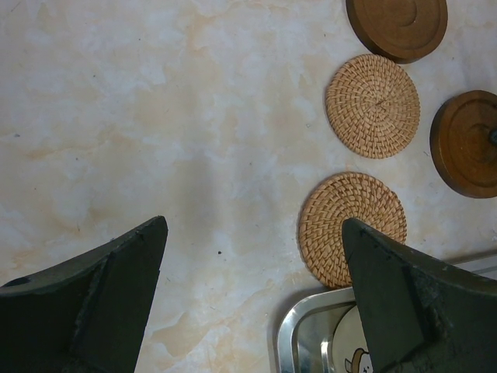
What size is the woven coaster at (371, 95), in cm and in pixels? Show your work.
Real size ≈ 9.7 cm
Edges: (338, 71), (409, 142)
Apparent size = √((409 - 338)² + (142 - 71)²) = 100 px
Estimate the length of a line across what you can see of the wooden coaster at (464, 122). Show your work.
Real size ≈ 10.1 cm
Edges: (463, 94), (463, 194)
Apparent size = 194 - 94 = 100 px
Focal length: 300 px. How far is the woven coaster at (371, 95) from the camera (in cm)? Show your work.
Distance = focal length · real size / apparent size = 300 · 9.7 / 100 = 29.1 cm
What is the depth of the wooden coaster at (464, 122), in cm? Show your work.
Distance = focal length · real size / apparent size = 300 · 10.1 / 100 = 30.3 cm
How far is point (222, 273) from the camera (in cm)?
23.9
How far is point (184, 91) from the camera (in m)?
0.24
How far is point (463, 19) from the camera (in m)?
0.32
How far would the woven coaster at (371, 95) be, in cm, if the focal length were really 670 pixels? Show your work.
Distance = focal length · real size / apparent size = 670 · 9.7 / 100 = 65.0 cm
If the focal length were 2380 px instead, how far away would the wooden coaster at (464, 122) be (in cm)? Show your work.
Distance = focal length · real size / apparent size = 2380 · 10.1 / 100 = 240.4 cm
